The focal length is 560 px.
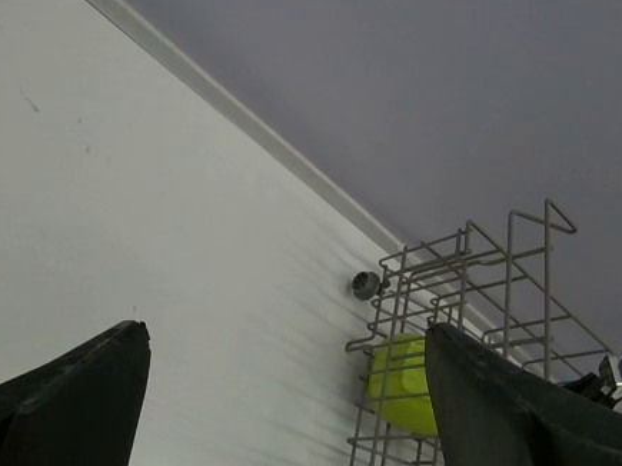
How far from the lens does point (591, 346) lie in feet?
2.711

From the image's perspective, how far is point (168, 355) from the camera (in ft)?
1.566

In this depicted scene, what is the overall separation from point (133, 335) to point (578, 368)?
861 millimetres

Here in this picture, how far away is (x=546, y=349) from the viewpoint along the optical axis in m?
0.442

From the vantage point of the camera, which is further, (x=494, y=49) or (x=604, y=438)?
(x=494, y=49)

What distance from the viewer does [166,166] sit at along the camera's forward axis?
21.23 inches

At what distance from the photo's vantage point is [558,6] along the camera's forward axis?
0.464 metres

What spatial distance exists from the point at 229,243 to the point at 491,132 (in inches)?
11.45

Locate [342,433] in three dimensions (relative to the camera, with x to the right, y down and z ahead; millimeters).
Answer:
(33, 214, 582)

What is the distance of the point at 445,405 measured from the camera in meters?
0.123

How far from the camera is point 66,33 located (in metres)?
0.512

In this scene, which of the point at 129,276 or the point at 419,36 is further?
the point at 419,36

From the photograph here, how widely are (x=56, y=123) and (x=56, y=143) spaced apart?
0.062ft

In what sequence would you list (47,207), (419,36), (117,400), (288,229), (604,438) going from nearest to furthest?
(604,438) < (117,400) < (47,207) < (419,36) < (288,229)

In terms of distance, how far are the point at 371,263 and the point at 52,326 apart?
0.393 m

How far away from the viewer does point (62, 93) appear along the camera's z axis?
489 millimetres

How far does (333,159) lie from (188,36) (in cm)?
20.8

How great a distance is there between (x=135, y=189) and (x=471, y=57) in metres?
0.329

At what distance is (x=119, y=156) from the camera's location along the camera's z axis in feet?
1.669

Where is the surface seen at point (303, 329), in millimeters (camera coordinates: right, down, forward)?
(-8, 103, 593)

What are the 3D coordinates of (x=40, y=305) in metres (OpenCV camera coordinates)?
(-0.205, 0.055, 0.420)

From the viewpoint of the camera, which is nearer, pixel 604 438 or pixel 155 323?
pixel 604 438

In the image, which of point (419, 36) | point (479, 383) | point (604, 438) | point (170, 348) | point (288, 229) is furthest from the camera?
point (288, 229)
